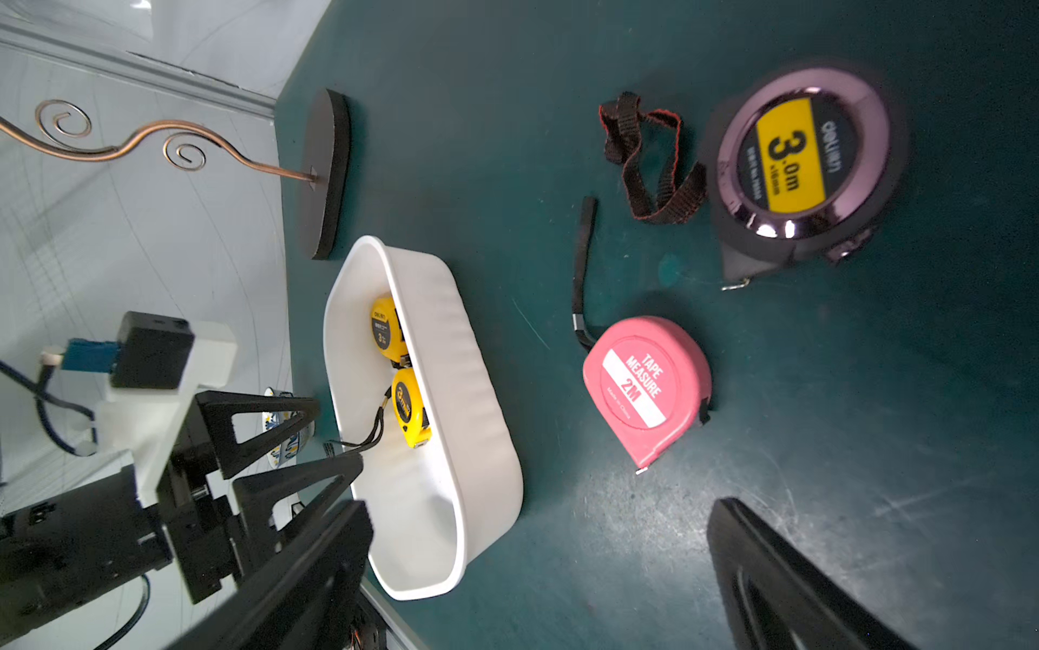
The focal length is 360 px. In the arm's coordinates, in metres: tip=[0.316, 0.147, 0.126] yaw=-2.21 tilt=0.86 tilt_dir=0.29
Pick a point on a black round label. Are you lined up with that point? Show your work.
Black round label: at (799, 147)
Spot straight below the gripper: (678, 439)
Gap right in the image ≈ 0.047 m
Gap up in the image ≈ 0.105 m
Image right, in the arm's axes = (cos(yaw), sin(yaw)) = (cos(-2.21), sin(-2.21)) = (-0.597, -0.803)
Image up, in the arm's axes = (-sin(yaw), cos(yaw)) = (0.803, -0.597)
Move = gap right * image right + gap up * image up = 0.047 * (-0.597, -0.803) + 0.105 * (0.803, -0.597) = (0.056, -0.100) m
New position = tip + move = (0.316, 0.147) + (0.056, -0.100) = (0.372, 0.047) m
Length of the move = sqrt(0.056^2 + (-0.100)^2) = 0.115 m
Lined up (within 0.02 m)? 0.115 >= 0.02, so no
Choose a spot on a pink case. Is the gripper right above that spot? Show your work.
Pink case: at (647, 373)
Spot straight below the gripper: (678, 439)
Gap right in the image ≈ -0.014 m
Gap up in the image ≈ 0.027 m
Image right, in the arm's axes = (cos(yaw), sin(yaw)) = (cos(-2.21), sin(-2.21)) = (-0.597, -0.803)
Image up, in the arm's axes = (-sin(yaw), cos(yaw)) = (0.803, -0.597)
Move = gap right * image right + gap up * image up = -0.014 * (-0.597, -0.803) + 0.027 * (0.803, -0.597) = (0.030, -0.005) m
New position = tip + move = (0.316, 0.147) + (0.030, -0.005) = (0.346, 0.142) m
Length of the move = sqrt(0.030^2 + (-0.005)^2) = 0.030 m
Lined up (within 0.02 m)? 0.030 >= 0.02, so no
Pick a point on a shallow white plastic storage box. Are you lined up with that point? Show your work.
Shallow white plastic storage box: at (420, 483)
Spot straight below the gripper: (678, 439)
Gap right in the image ≈ -0.252 m
Gap up in the image ≈ -0.097 m
Image right, in the arm's axes = (cos(yaw), sin(yaw)) = (cos(-2.21), sin(-2.21)) = (-0.597, -0.803)
Image up, in the arm's axes = (-sin(yaw), cos(yaw)) = (0.803, -0.597)
Move = gap right * image right + gap up * image up = -0.252 * (-0.597, -0.803) + (-0.097) * (0.803, -0.597) = (0.073, 0.260) m
New position = tip + move = (0.316, 0.147) + (0.073, 0.260) = (0.389, 0.407) m
Length of the move = sqrt(0.073^2 + 0.260^2) = 0.270 m
Lined up (within 0.02 m)? 0.270 >= 0.02, so no
